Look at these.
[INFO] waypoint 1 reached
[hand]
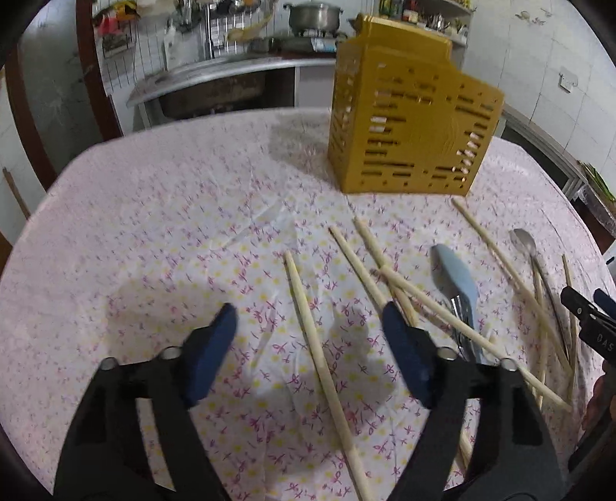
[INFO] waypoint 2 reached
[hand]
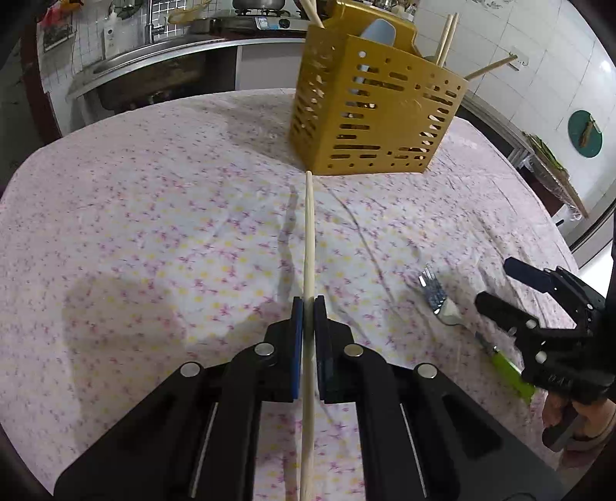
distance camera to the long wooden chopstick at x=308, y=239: 144mm
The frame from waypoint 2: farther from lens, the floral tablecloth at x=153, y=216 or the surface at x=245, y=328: The floral tablecloth at x=153, y=216
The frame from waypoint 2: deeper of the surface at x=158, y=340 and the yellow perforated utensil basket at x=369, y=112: The yellow perforated utensil basket at x=369, y=112
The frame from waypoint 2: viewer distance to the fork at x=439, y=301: 158mm
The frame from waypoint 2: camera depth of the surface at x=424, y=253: 180mm
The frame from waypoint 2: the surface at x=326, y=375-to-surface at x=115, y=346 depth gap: 28mm
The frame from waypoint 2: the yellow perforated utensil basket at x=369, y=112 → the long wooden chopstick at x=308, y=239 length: 114mm
